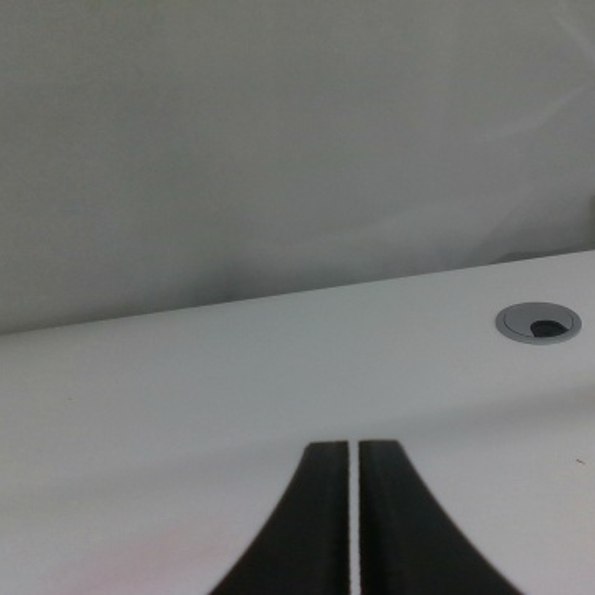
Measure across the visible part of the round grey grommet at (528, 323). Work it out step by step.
Real size ≈ 5.7 cm
Edge pixels: (496, 323), (580, 323)
Apparent size = 580 - 496 = 84 px
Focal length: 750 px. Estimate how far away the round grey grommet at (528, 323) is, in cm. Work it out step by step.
Depth = focal length × real size / apparent size = 750 × 5.7 / 84 = 50.9 cm
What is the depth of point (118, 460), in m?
0.427
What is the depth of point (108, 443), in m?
0.442
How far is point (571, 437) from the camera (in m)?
0.410
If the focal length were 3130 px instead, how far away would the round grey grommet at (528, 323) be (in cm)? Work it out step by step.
Depth = focal length × real size / apparent size = 3130 × 5.7 / 84 = 212.4 cm
